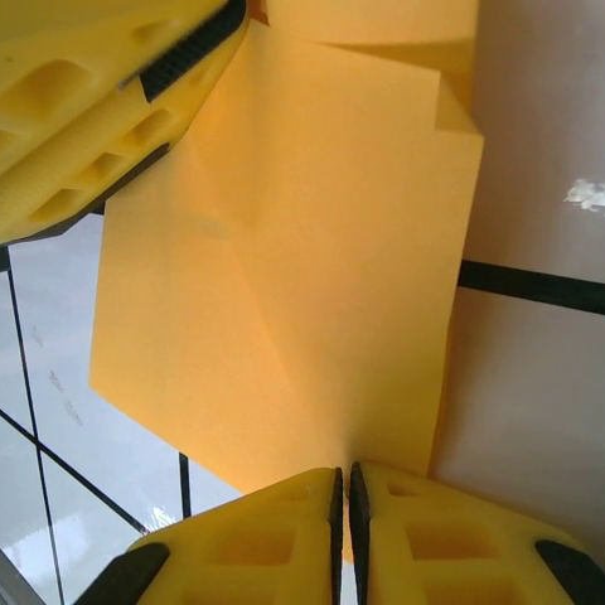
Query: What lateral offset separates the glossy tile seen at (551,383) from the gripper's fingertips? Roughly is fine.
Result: 3 cm to the right
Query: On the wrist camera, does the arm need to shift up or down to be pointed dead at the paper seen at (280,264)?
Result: up
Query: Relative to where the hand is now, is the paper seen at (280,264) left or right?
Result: left
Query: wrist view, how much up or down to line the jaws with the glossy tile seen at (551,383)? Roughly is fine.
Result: 3 cm up
